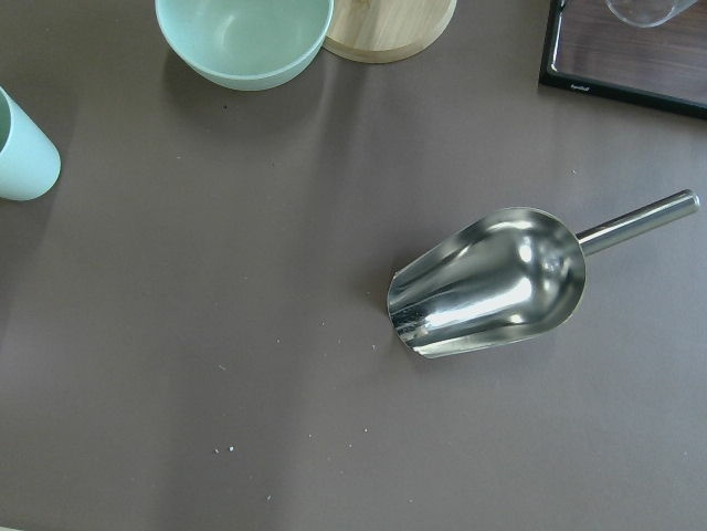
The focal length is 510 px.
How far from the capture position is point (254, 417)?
0.393m

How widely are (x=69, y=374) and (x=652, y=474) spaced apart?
18.09 inches

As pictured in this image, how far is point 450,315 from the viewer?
1.286 ft

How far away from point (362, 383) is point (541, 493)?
0.529ft

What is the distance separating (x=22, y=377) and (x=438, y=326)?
1.052 ft

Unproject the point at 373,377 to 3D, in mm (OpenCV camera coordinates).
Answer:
(15, 90, 402)

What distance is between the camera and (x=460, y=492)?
1.280 feet

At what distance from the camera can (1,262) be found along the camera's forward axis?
0.403 m

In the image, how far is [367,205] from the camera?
424 mm

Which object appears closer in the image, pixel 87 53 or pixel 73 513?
pixel 73 513

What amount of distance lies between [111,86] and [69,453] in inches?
11.64

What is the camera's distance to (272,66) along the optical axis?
42.9 cm

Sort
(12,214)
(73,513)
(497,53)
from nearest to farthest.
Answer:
(73,513), (12,214), (497,53)

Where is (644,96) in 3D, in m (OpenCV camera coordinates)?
(0.251, -0.145, 0.442)

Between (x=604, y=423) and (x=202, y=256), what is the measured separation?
0.347m

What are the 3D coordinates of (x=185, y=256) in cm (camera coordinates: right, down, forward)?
(-13.6, -0.6, 41.1)

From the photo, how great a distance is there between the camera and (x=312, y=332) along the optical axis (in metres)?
0.405

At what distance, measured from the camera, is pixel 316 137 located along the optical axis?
17.00 inches

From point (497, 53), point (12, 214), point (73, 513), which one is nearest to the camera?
point (73, 513)

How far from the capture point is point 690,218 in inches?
17.12

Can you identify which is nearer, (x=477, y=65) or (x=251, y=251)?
(x=251, y=251)

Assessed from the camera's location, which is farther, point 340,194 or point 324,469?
point 340,194

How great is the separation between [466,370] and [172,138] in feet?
1.006
